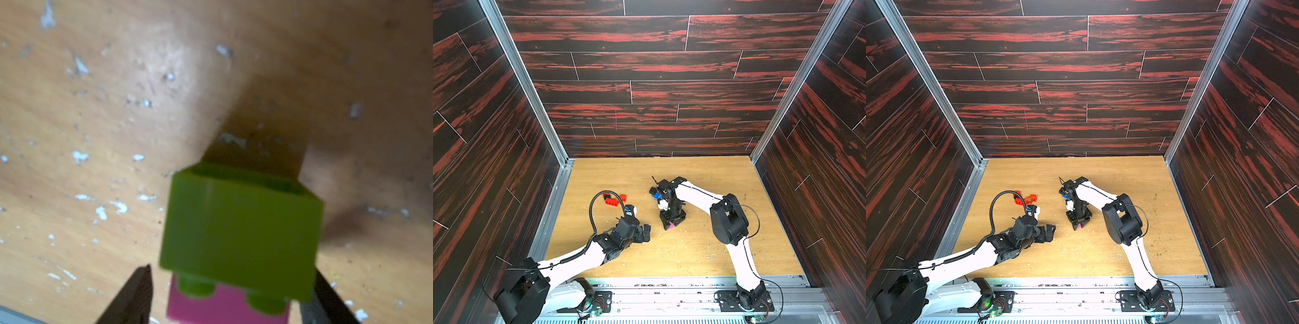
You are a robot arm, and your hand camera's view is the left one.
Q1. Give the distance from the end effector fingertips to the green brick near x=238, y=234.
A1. 0.04 meters.

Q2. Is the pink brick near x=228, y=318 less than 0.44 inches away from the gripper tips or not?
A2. No.

